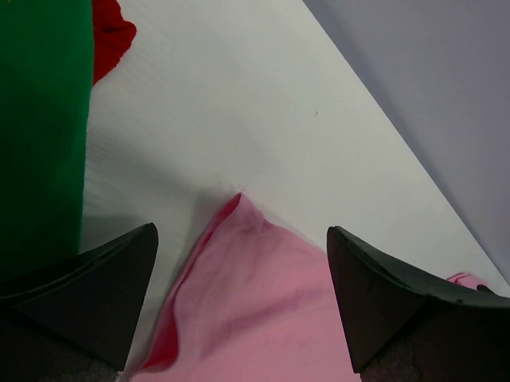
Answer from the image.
With the pink cloth at (249, 314) as the goal, is the required motion of the red cloth at (114, 32) to the left or to the right in the image?
right

Would the green cloth at (59, 111) need to be nudged right or left to be horizontally centred in the image?
right

Does sliding the pink cloth at (249, 314) across to the green cloth at (59, 111) bring it closer to the camera or take it farther from the camera?
closer

What depth direction, closer to the camera or farther from it, takes the pink cloth at (249, 314) to the red cloth at (114, 32)?
closer

Where is the red cloth at (114, 32) vertically in the frame compared to the green cloth at (59, 111), up or down?
up

Which direction in the image, down or up, should the green cloth at (59, 111) be moved toward the pink cloth at (249, 314)?
down

